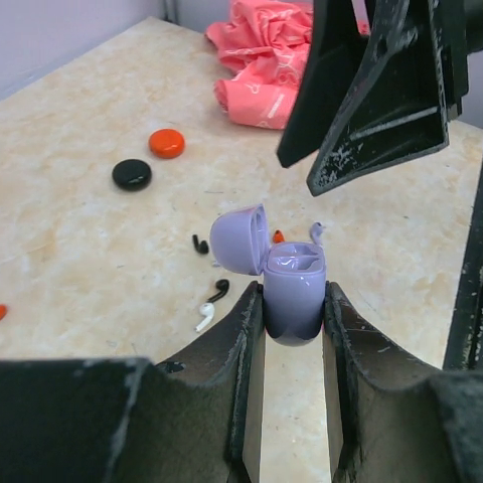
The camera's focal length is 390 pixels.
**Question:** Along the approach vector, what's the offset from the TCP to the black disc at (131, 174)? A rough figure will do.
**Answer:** 12 in from the fingertips.

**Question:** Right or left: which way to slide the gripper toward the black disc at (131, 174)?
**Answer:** That's left.

